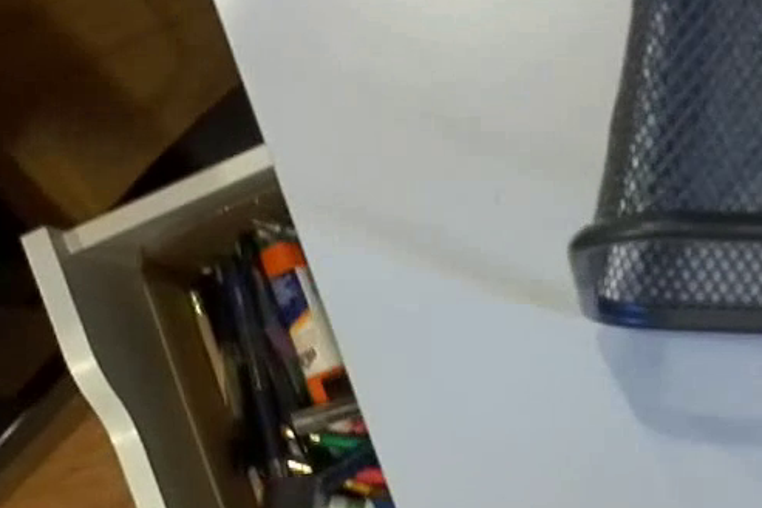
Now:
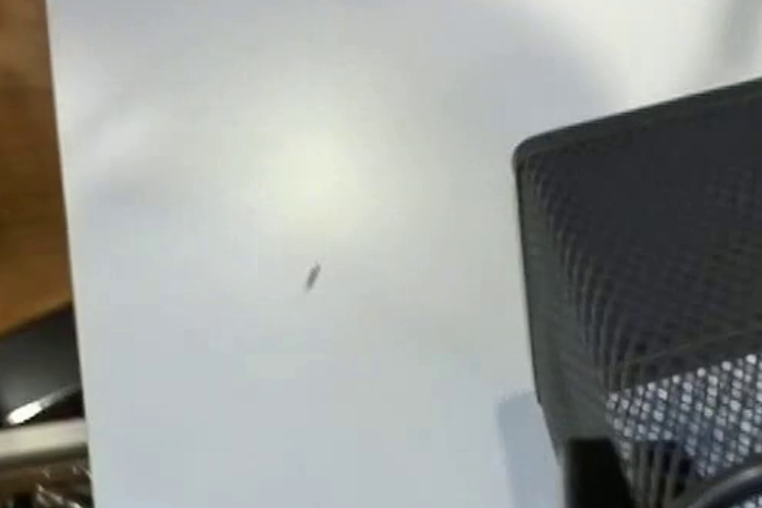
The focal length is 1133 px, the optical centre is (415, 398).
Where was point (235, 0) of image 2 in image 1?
out of view
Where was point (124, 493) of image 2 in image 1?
[272, 83]
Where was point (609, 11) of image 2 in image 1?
out of view
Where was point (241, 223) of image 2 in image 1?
out of view
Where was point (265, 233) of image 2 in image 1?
out of view
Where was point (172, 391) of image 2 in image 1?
out of view
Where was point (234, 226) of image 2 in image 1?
out of view
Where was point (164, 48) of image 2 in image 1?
out of view
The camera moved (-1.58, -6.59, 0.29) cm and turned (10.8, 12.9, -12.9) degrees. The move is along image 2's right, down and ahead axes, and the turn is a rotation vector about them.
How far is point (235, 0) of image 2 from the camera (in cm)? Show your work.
In image 1: out of view, so can't triangulate
Estimated depth: about 32.0 cm
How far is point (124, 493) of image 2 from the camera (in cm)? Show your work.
In image 1: (272, 83)
Lens distortion: small
Corrected for the turn = (272, 83) rotated by (-10.8, -12.9, 12.9) degrees = (65, 241)
Disparity in y = 241 - 493 = -252 px
Pixels from centre = 241 - 398 = -157 px
Depth = (focal length * move down - pixels from centre * move ahead) / disparity = (1133 * (-6.59) - (-157) * 0.29) / (-252) = (-7466.47 - (-45.53)) / (-252) = -7420.94 / (-252) = 29.4 cm
